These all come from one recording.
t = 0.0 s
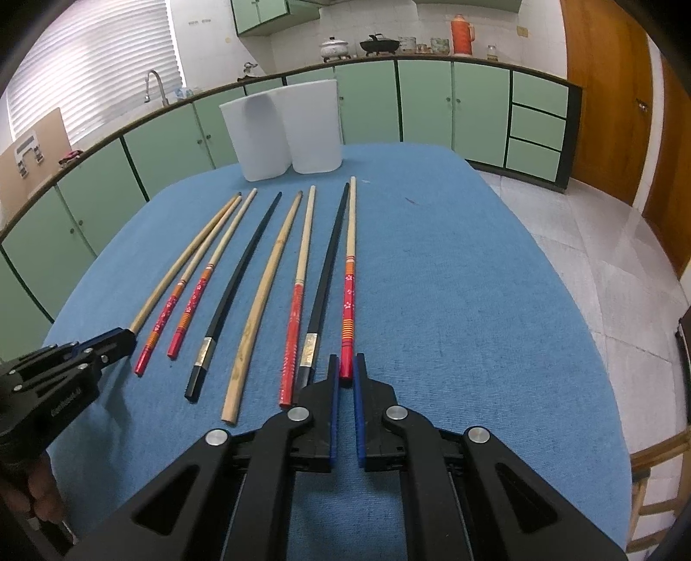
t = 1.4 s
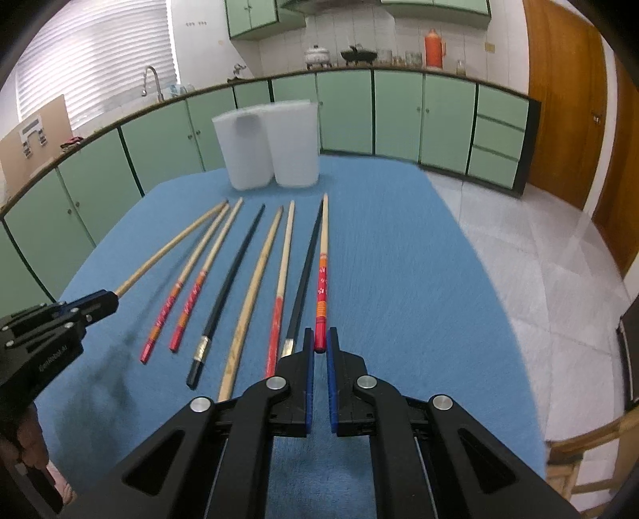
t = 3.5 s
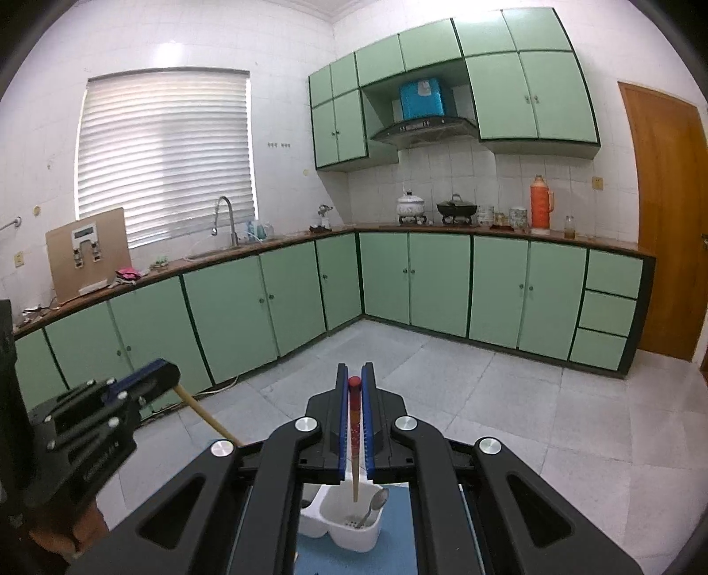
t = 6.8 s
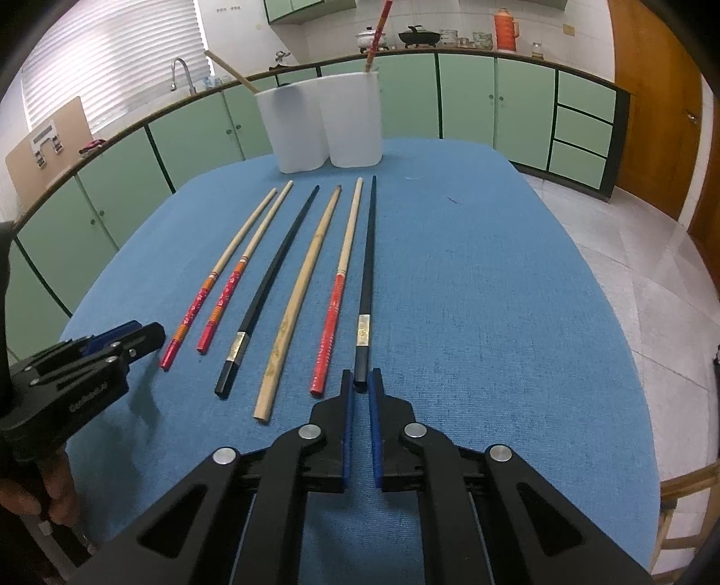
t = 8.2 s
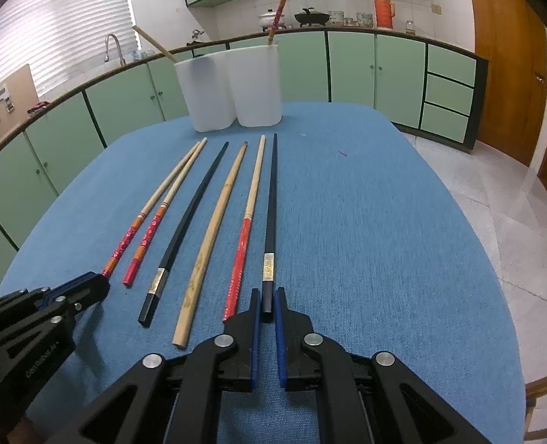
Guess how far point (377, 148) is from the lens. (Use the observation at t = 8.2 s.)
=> around 24.4 cm
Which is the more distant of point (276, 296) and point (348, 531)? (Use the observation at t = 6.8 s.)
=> point (276, 296)
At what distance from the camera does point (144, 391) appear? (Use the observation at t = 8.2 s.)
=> around 4.3 cm
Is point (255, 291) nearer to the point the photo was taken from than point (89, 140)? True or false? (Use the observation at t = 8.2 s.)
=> true
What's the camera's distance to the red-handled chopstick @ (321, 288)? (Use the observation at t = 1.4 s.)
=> around 19.4 cm
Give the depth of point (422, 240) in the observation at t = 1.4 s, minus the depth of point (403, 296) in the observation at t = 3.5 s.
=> -179.5 cm
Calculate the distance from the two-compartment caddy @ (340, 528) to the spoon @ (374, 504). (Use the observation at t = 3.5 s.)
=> around 5.2 cm
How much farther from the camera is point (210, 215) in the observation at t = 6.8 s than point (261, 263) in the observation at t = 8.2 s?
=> 15.1 cm
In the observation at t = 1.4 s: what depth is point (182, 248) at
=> around 26.4 cm
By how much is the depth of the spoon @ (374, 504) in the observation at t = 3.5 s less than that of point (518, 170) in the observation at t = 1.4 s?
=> 92.2 cm
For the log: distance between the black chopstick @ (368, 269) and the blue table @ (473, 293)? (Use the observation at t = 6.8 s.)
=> around 6.8 cm
